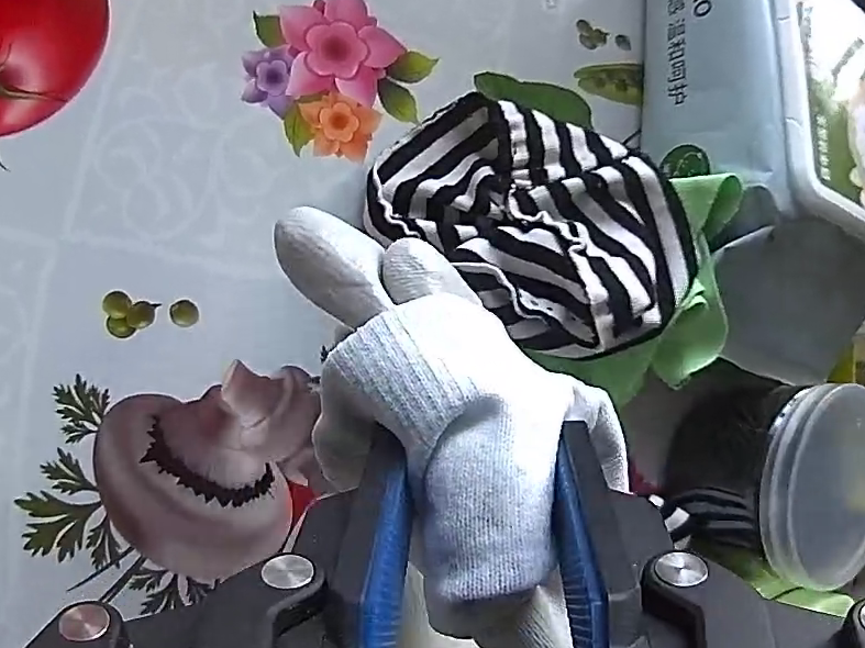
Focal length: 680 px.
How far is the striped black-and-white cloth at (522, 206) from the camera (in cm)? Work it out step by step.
True span ≈ 9.4 cm
Opposite edges: (419, 129), (672, 318)
Span in pixels = √((672 − 419)² + (318 − 129)²) = 316 px
Depth = focal length × true span / span in pixels = 680 × 9.4 / 316 = 20.2 cm
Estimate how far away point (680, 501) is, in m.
0.217
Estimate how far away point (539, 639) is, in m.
0.106
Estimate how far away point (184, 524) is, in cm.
15.9
